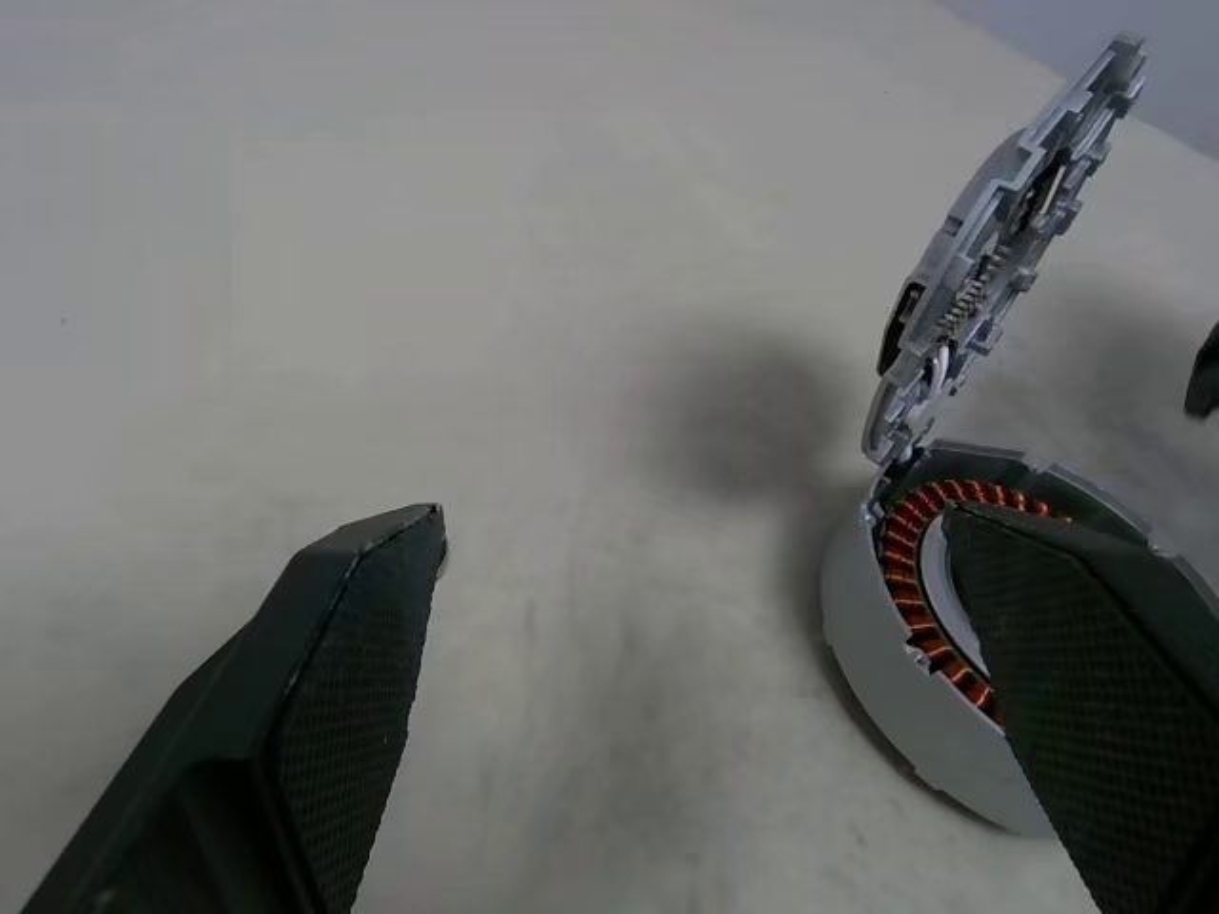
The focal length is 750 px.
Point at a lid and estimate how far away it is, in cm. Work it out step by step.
Location: (966, 256)
Endpoints: (865, 448), (1124, 35)
Size in pixels = √((1124 − 865)² + (448 − 35)²) = 487 px
Real size ≈ 7.9 cm
Distance from the camera = focal length × real size / size in pixels = 750 × 7.9 / 487 = 12.2 cm
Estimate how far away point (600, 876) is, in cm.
11.1
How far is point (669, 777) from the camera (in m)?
0.123
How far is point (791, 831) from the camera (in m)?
0.122
